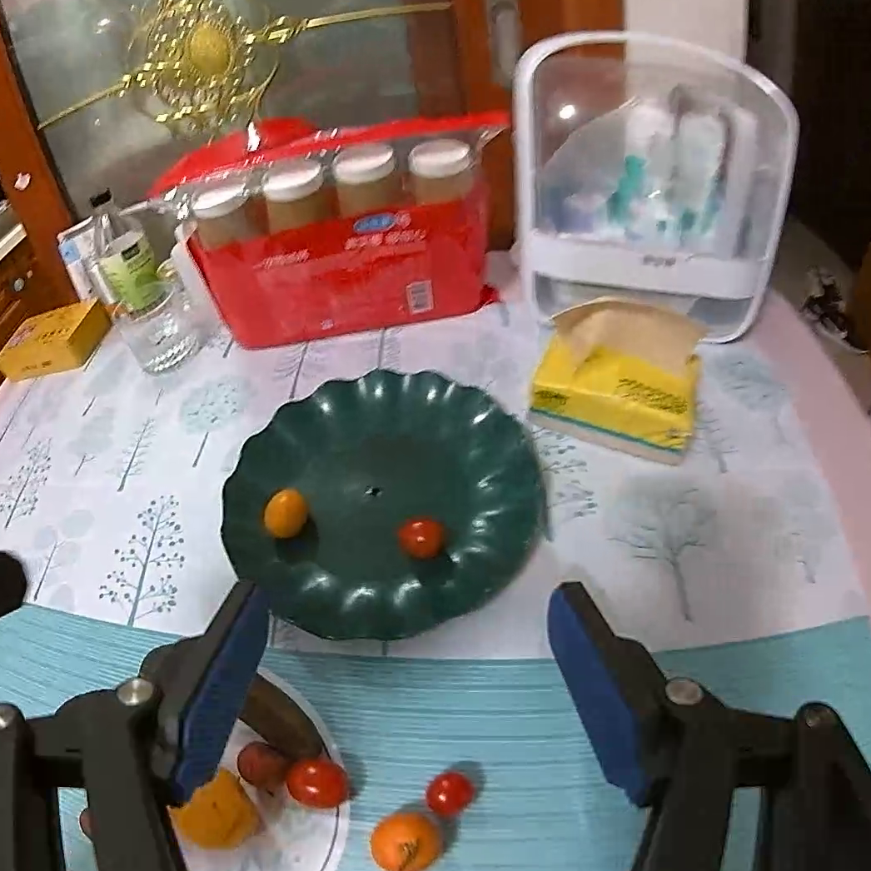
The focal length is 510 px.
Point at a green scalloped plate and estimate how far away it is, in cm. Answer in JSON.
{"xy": [380, 451], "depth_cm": 41.9}
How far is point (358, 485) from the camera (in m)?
0.40
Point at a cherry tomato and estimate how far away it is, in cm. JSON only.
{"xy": [315, 783], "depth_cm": 24.5}
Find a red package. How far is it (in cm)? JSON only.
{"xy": [398, 264], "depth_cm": 46.6}
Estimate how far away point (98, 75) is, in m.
0.44
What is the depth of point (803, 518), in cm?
32.7
